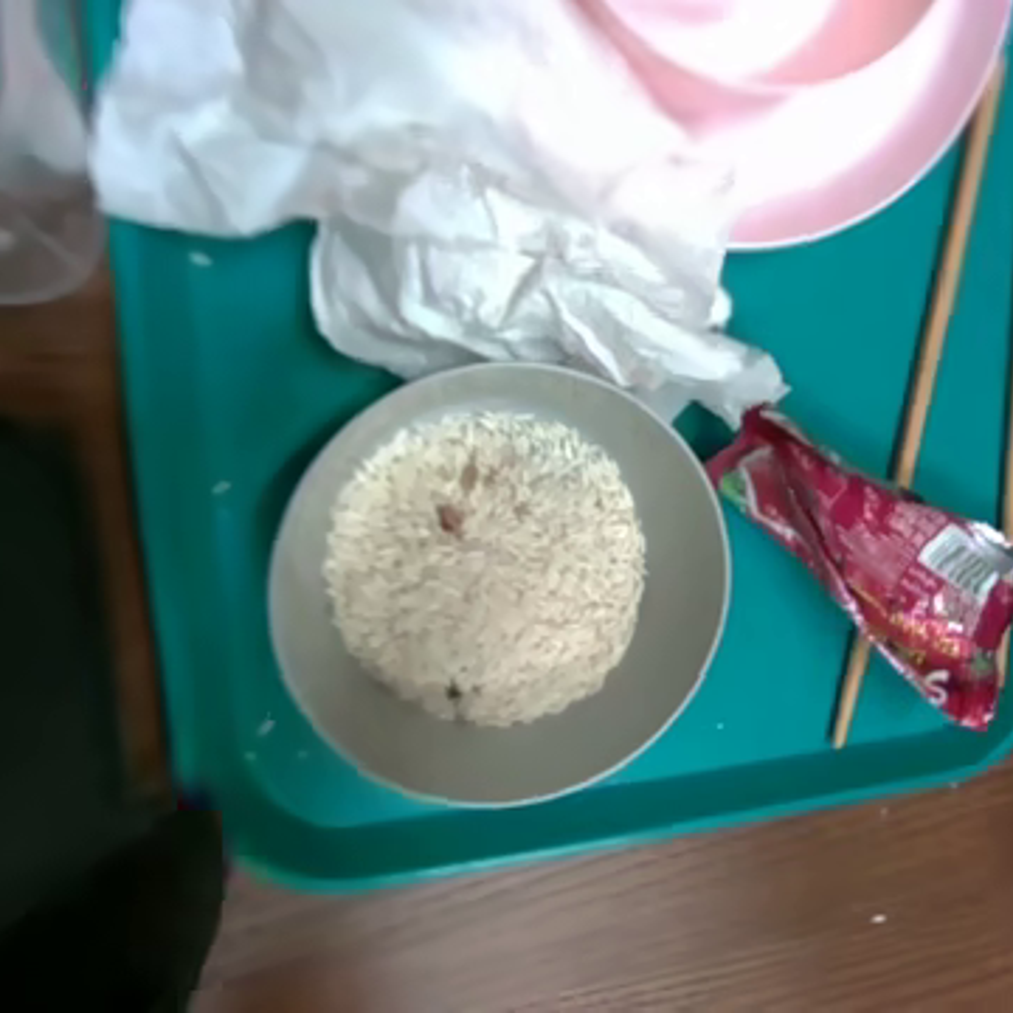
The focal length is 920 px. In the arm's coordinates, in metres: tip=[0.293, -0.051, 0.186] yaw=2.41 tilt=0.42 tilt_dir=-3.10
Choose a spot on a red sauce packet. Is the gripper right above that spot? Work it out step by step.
Red sauce packet: pixel (882, 564)
Where the gripper would land: (439, 529)
Error right in the picture ≈ 0.142 m
Error up in the picture ≈ -0.018 m
Picture right, in the arm's axes = (cos(yaw), sin(yaw)) = (cos(2.41), sin(2.41)) = (-0.744, 0.668)
Picture up, in the arm's axes = (-sin(yaw), cos(yaw)) = (-0.668, -0.744)
Move = error right × picture right + error up × picture up = 0.142 × (-0.744, 0.668) + (-0.018) × (-0.668, -0.744) = (-0.094, 0.108) m
Goal = tip + move = (0.293, -0.051) + (-0.094, 0.108) = (0.199, 0.057) m
Length of the move = √((-0.094)² + 0.108²) = 0.143 m
Lined up (within 0.02 m)? 0.143 ≥ 0.02, so no
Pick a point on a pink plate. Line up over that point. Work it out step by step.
Pink plate: pixel (856, 113)
Where the gripper would land: (439, 529)
Error right in the picture ≈ 0.129 m
Error up in the picture ≈ 0.124 m
Picture right, in the arm's axes = (cos(yaw), sin(yaw)) = (cos(2.41), sin(2.41)) = (-0.744, 0.668)
Picture up, in the arm's axes = (-sin(yaw), cos(yaw)) = (-0.668, -0.744)
Move = error right × picture right + error up × picture up = 0.129 × (-0.744, 0.668) + 0.124 × (-0.668, -0.744) = (-0.179, -0.006) m
Goal = tip + move = (0.293, -0.051) + (-0.179, -0.006) = (0.114, -0.057) m
Length of the move = √((-0.179)² + (-0.006)²) = 0.179 m
Lined up before moving (within 0.02 m)? 0.179 ≥ 0.02, so no
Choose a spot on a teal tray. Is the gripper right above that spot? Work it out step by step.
Teal tray: pixel (189, 507)
Where the gripper would land: (439, 529)
Error right in the picture ≈ -0.065 m
Error up in the picture ≈ 0.008 m
Picture right, in the arm's axes = (cos(yaw), sin(yaw)) = (cos(2.41), sin(2.41)) = (-0.744, 0.668)
Picture up, in the arm's axes = (-sin(yaw), cos(yaw)) = (-0.668, -0.744)
Move = error right × picture right + error up × picture up = -0.065 × (-0.744, 0.668) + 0.008 × (-0.668, -0.744) = (0.043, -0.049) m
Goal = tip + move = (0.293, -0.051) + (0.043, -0.049) = (0.336, -0.100) m
Length of the move = √(0.043² + (-0.049)²) = 0.065 m
Lined up (within 0.02 m)? 0.065 ≥ 0.02, so no
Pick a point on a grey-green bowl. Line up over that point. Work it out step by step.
Grey-green bowl: pixel (685, 634)
Where the gripper would land: (439, 529)
Error right in the picture ≈ 0.068 m
Error up in the picture ≈ -0.031 m
Picture right, in the arm's axes = (cos(yaw), sin(yaw)) = (cos(2.41), sin(2.41)) = (-0.744, 0.668)
Picture up, in the arm's axes = (-sin(yaw), cos(yaw)) = (-0.668, -0.744)
Move = error right × picture right + error up × picture up = 0.068 × (-0.744, 0.668) + (-0.031) × (-0.668, -0.744) = (-0.030, 0.068) m
Goal = tip + move = (0.293, -0.051) + (-0.030, 0.068) = (0.263, 0.017) m
Length of the move = √((-0.030)² + 0.068²) = 0.074 m
Lined up before moving (within 0.02 m)? 0.074 ≥ 0.02, so no
